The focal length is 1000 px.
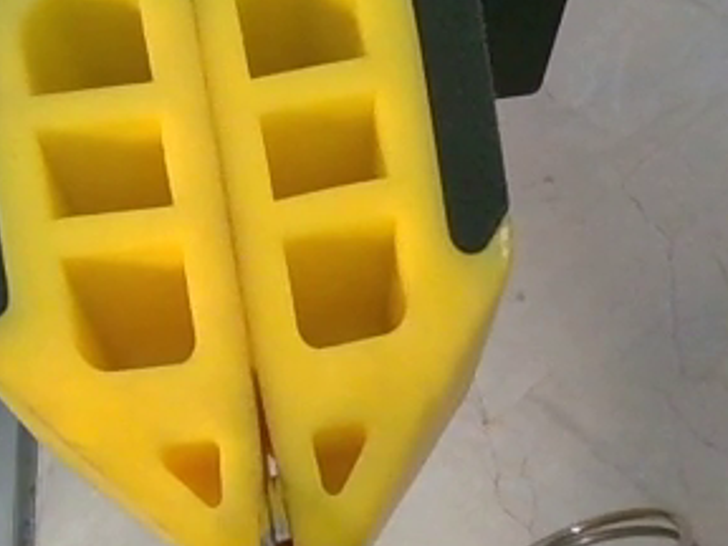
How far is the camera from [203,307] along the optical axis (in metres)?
0.09

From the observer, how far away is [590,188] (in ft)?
1.27

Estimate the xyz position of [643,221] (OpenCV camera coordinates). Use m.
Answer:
(0.104, -0.019, 0.372)

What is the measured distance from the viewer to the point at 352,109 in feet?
0.30

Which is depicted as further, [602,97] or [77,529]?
[602,97]

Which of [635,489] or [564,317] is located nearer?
[635,489]

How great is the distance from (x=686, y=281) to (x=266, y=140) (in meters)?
0.29

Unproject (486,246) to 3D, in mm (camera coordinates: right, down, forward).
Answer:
(11, -2, 91)

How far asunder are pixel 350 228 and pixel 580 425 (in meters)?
0.24

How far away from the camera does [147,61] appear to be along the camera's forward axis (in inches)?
3.77

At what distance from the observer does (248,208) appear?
8.9cm

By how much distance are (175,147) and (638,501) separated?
0.799 feet

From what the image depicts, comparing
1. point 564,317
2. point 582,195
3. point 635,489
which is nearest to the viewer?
point 635,489

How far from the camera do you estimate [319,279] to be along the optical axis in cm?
9.3

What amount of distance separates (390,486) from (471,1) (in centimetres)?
4.5

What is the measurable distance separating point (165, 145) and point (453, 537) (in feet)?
0.76

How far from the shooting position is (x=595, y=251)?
0.36 m

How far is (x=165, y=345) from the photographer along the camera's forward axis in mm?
96

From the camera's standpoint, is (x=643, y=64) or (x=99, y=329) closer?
(x=99, y=329)

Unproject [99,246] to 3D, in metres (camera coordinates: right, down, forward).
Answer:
(-0.023, -0.002, 0.087)

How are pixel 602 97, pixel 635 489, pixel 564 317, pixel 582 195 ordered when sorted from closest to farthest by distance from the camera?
pixel 635 489, pixel 564 317, pixel 582 195, pixel 602 97

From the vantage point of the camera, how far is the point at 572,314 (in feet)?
1.14

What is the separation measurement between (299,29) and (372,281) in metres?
0.03
